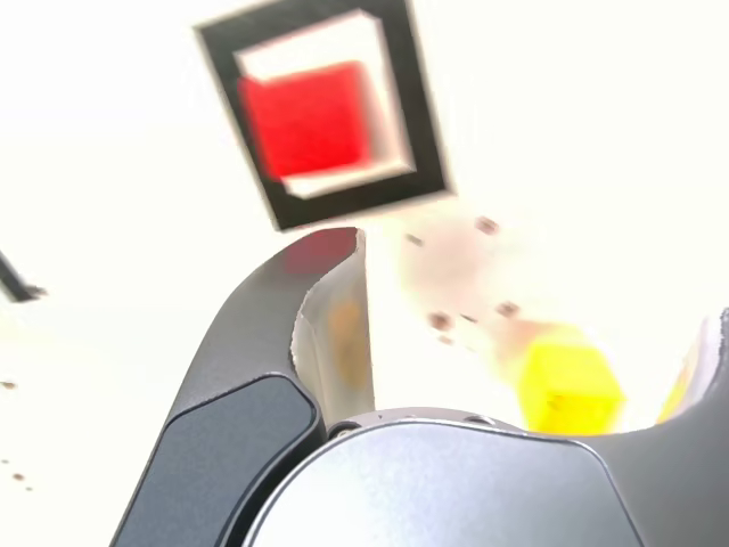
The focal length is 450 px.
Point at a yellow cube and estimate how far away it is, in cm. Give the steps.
Pixel: (571, 393)
Opposite edges: (518, 384), (617, 384)
Size in the image = 617 - 518 = 99 px
True size ≈ 5.6 cm
Depth = focal length · true size / size in the image = 450 · 5.6 / 99 = 25.5 cm
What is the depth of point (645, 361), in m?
0.266
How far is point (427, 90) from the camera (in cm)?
20.3
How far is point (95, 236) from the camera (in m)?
0.257
